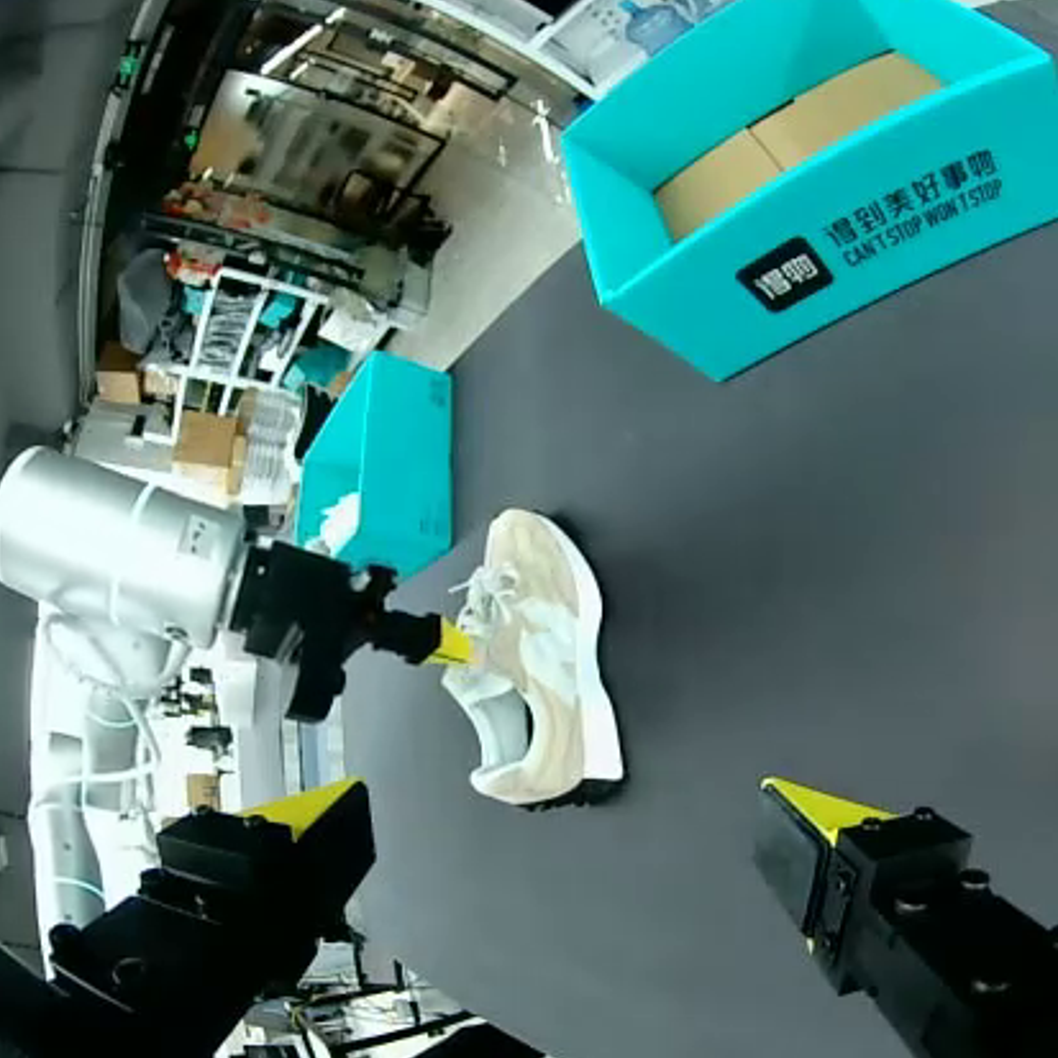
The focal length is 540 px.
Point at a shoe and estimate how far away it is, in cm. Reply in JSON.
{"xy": [534, 698], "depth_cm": 42.3}
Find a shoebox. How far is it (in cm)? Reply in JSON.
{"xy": [372, 500], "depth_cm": 64.7}
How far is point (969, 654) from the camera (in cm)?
25.3
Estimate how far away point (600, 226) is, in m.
0.361
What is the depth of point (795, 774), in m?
0.331
